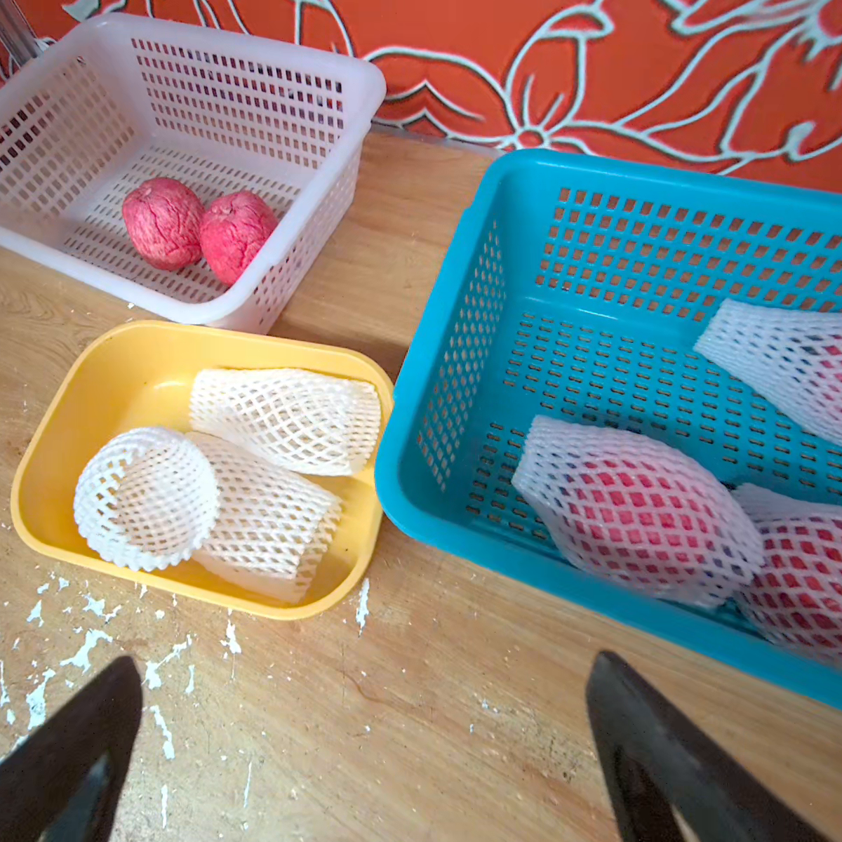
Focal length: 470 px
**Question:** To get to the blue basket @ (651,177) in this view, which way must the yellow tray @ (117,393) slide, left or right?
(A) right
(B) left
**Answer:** (A)

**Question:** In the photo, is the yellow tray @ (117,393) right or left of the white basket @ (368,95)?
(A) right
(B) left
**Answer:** (B)

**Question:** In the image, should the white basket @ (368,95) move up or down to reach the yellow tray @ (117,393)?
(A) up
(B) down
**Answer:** (B)

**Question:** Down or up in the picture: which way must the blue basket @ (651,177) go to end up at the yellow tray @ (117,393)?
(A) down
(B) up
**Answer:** (A)

